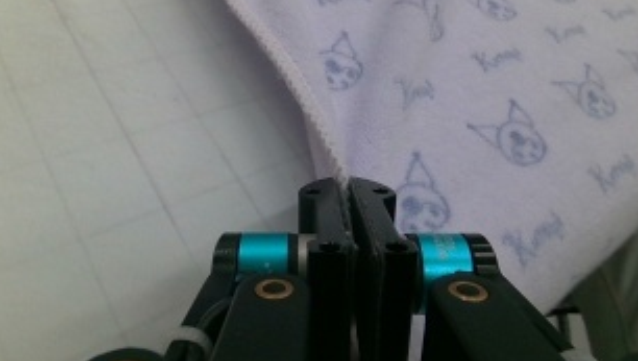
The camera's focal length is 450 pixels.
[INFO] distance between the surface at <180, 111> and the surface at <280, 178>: 0.03 m
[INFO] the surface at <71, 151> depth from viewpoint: 0.11 m
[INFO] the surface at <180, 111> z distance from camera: 0.13 m
